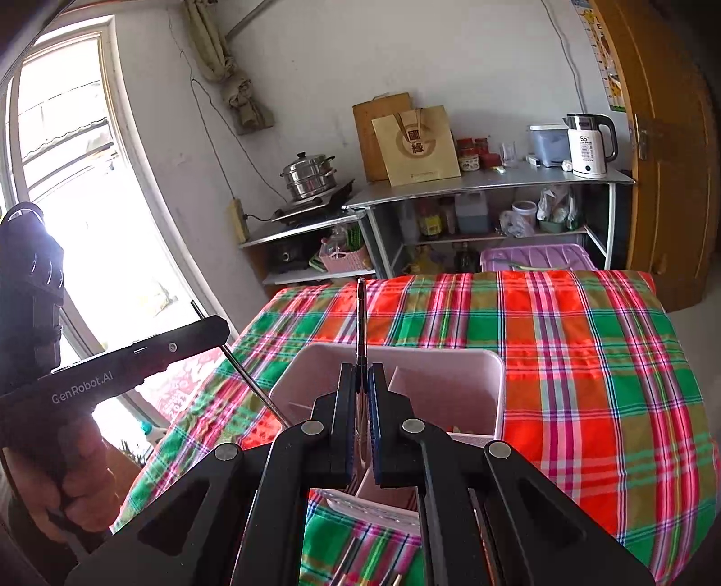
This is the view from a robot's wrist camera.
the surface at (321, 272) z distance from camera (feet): 4
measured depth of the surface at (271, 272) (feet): 5
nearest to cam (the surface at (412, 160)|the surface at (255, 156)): surface at (412, 160)
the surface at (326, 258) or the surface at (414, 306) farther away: surface at (326, 258)
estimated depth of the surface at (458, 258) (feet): 5
